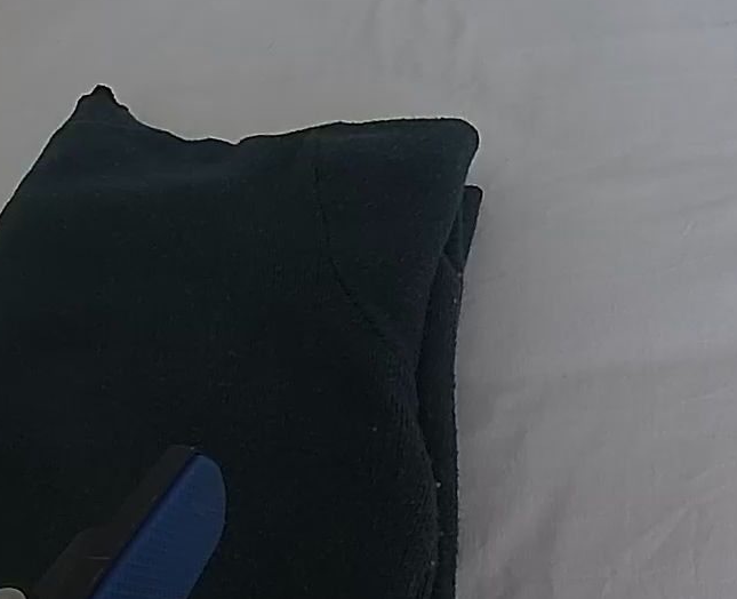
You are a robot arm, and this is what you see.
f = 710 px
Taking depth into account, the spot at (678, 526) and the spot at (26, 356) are 239 millimetres apart.
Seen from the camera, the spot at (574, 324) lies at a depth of 235 millimetres.
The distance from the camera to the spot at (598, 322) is 234 millimetres.
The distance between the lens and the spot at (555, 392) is 222 millimetres.
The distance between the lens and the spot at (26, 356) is 258 millimetres.
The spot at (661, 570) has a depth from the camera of 179 millimetres.
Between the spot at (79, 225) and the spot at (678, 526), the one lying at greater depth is the spot at (79, 225).
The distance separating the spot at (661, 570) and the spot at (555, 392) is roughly 68 millimetres.
